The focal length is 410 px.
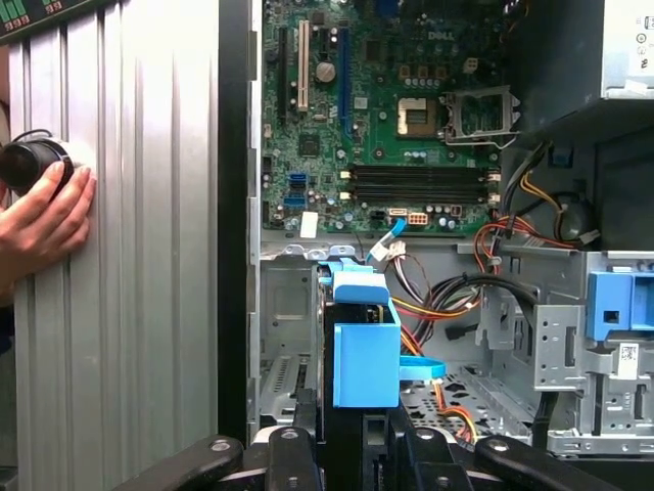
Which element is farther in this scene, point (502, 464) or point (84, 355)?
point (84, 355)

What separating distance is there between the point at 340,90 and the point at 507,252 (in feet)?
0.754

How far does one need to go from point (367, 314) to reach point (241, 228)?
0.502 ft

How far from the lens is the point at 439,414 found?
32.0 cm

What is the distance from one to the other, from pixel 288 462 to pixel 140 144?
0.419 m

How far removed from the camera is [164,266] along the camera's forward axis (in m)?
0.436

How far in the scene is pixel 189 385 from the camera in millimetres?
442

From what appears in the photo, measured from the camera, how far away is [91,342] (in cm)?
43.9

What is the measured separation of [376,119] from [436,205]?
107mm

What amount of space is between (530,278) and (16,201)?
1.587ft

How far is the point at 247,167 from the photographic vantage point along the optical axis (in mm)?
259

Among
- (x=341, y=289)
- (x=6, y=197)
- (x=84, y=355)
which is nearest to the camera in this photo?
(x=341, y=289)

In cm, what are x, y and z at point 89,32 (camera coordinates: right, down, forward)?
(-25.3, -23.3, 42.5)

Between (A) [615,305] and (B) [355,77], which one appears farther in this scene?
(B) [355,77]

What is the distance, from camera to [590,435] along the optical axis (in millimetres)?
278

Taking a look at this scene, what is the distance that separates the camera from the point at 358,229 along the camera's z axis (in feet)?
1.368

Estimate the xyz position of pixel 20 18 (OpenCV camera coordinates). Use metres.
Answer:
(-0.318, -0.241, 0.417)

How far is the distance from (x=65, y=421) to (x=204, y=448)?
451 millimetres

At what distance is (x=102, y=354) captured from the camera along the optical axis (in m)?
0.441

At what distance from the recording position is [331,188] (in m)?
0.413

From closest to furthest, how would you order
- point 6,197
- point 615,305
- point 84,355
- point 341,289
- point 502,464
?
point 502,464, point 341,289, point 615,305, point 6,197, point 84,355

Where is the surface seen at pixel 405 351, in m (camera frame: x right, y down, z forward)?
(0.070, 0.091, 0.365)

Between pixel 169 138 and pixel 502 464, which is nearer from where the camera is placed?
pixel 502 464
